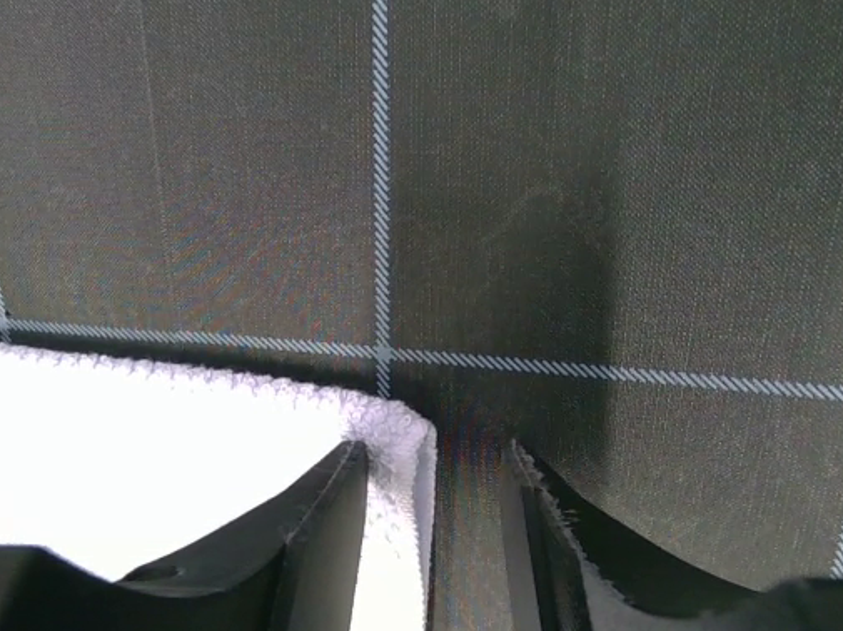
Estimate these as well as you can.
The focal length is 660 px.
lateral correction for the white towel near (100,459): Left: 89 millimetres.
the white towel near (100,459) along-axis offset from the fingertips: 14 millimetres.
